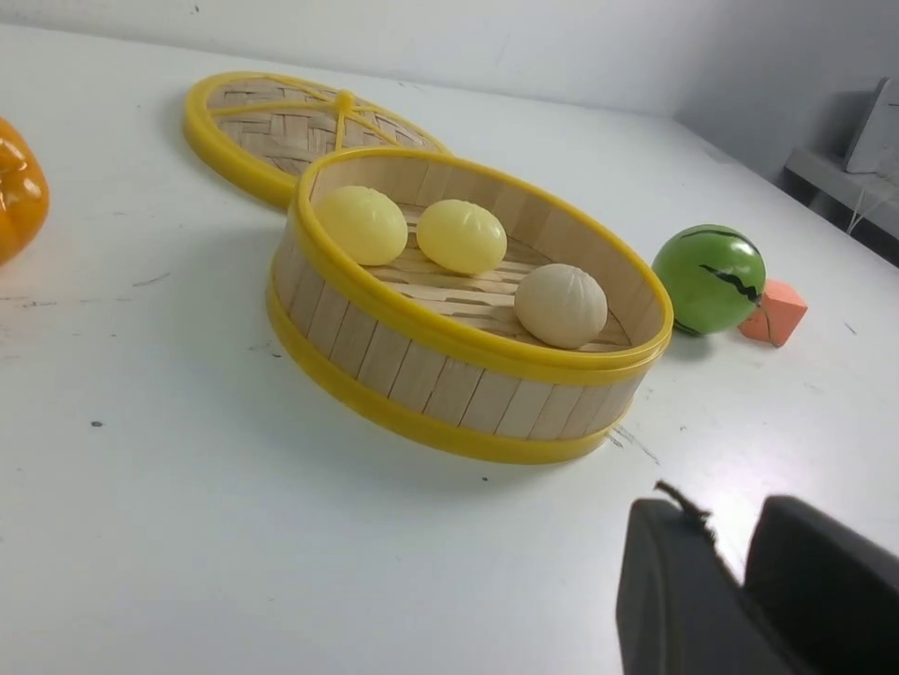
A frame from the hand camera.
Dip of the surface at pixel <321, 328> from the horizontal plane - 89°
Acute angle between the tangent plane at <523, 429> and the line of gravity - 1°
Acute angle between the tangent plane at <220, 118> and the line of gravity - 84°
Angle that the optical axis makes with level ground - 30°
